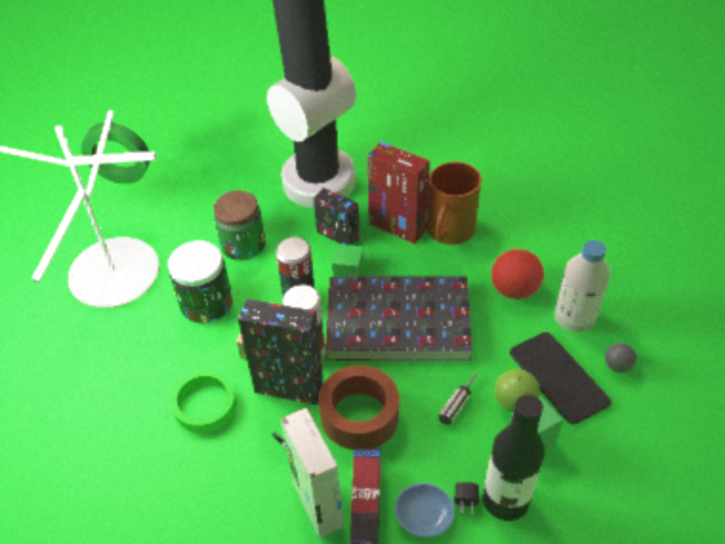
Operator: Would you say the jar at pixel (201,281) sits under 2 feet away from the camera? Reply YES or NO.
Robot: NO
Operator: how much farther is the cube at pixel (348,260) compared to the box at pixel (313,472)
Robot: by 1.3 feet
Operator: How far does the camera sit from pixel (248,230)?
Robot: Close to 4.5 feet.
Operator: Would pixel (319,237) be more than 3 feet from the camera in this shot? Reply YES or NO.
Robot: YES
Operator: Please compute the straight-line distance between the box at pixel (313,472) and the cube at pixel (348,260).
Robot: The distance is about 1.5 feet.
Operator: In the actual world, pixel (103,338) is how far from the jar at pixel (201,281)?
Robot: My estimate is 0.7 feet.
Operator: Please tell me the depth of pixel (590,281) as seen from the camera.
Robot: Roughly 4.0 feet.
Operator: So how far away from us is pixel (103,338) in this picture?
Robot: The depth is 4.3 feet.
